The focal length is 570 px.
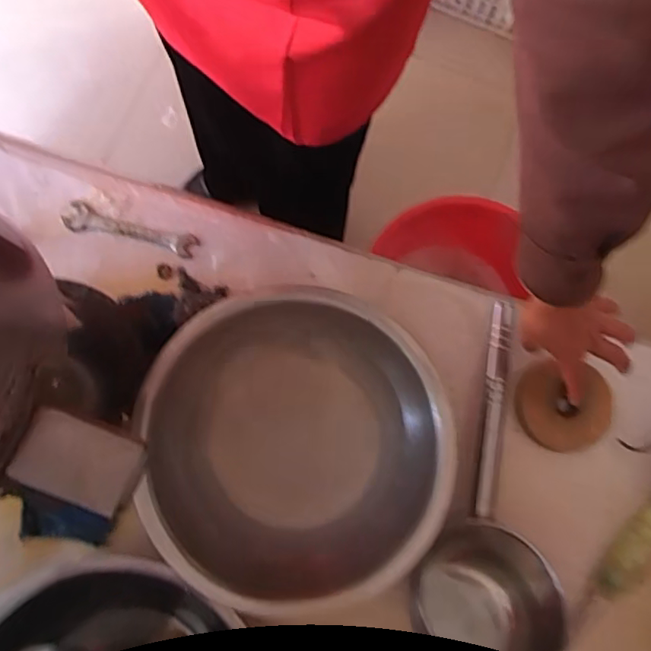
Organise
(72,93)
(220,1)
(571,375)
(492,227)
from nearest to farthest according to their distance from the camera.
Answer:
(220,1), (571,375), (492,227), (72,93)

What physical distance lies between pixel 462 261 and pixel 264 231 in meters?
0.537

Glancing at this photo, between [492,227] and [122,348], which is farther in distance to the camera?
[492,227]

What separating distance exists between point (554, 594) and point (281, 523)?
0.285m

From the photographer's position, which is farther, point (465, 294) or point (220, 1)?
point (465, 294)

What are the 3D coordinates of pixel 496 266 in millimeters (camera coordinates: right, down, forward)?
(329, -113, 1089)

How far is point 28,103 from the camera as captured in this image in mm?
1149

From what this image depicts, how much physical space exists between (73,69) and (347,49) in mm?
924

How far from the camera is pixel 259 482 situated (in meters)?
0.621

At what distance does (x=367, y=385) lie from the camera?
637mm

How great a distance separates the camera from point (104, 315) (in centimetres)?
60.6

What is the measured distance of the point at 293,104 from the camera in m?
0.641

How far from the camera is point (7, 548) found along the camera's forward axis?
622mm

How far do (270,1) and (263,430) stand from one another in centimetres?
42.3

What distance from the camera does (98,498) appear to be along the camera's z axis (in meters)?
0.338

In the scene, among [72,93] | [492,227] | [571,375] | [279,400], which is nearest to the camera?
[571,375]

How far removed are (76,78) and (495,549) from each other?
3.986 ft

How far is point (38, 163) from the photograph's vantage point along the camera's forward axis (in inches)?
26.73

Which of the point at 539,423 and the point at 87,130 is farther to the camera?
the point at 87,130

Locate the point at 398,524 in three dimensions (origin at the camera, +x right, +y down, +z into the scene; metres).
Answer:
(0.074, 0.199, 0.568)

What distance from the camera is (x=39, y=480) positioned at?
32.8cm

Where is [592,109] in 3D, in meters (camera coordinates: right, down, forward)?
(0.133, -0.107, 0.282)

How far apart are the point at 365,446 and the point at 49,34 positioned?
3.656 feet
